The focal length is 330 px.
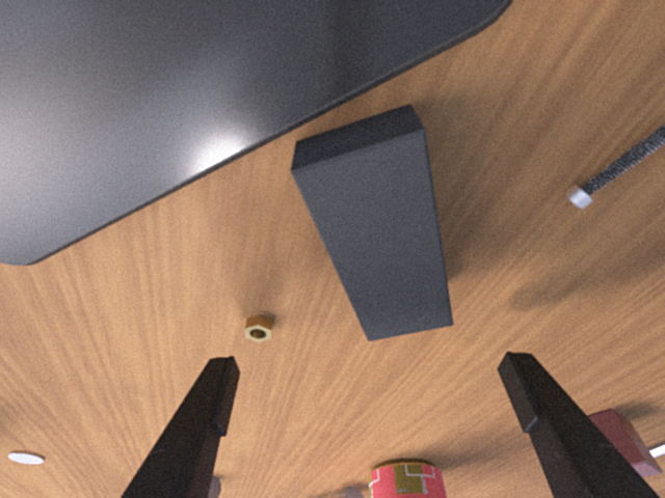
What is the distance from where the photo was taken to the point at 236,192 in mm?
89

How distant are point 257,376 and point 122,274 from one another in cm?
7.6

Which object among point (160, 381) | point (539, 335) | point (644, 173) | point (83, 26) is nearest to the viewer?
point (83, 26)

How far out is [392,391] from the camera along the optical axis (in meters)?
0.165

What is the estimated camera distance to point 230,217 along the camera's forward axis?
0.308 feet

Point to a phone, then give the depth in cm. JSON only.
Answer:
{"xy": [180, 93], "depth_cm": 6.4}

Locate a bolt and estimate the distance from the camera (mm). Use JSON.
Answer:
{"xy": [616, 168], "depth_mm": 81}

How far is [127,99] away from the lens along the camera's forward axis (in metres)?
0.065

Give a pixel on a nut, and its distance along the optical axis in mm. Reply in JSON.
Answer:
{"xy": [259, 323], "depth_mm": 120}

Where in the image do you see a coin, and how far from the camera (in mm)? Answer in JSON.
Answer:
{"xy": [26, 457], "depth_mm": 216}

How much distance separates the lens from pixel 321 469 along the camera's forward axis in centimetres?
24.5

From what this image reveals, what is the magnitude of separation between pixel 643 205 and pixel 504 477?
0.866ft

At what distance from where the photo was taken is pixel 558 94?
73 millimetres

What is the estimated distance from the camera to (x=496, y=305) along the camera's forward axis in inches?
4.76

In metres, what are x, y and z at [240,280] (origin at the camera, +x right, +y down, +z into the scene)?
(-0.031, 0.011, 0.111)

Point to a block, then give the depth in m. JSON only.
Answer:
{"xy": [378, 220], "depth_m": 0.075}

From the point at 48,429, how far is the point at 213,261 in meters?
0.184

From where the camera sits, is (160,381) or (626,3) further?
(160,381)

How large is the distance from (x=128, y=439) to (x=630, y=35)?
28.1cm

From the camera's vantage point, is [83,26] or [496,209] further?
[496,209]

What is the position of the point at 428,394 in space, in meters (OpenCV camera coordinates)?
(0.049, 0.074, 0.167)

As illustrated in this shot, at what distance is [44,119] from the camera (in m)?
0.067
